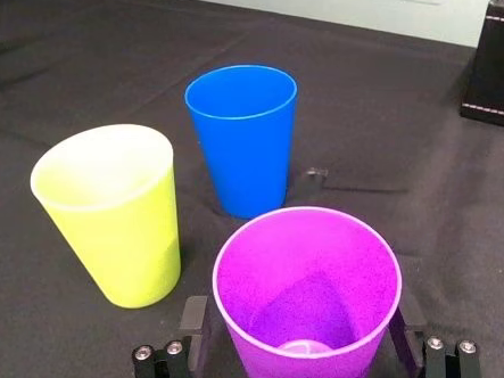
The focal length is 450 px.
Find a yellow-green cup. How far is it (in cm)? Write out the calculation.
Location: (104, 181)
Edge pixels: (78, 135), (178, 277)
Apparent size = sqrt((178 - 78)^2 + (277 - 135)^2) = 174 px
Actual size ≈ 9.2 cm
Distance = focal length * actual size / apparent size = 450 * 9.2 / 174 = 23.8 cm
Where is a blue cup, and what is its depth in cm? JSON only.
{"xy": [240, 106], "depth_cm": 29.4}
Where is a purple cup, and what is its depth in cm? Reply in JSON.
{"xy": [306, 278], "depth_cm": 18.4}
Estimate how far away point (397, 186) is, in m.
0.31
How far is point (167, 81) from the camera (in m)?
0.45
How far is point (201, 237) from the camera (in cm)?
27.9
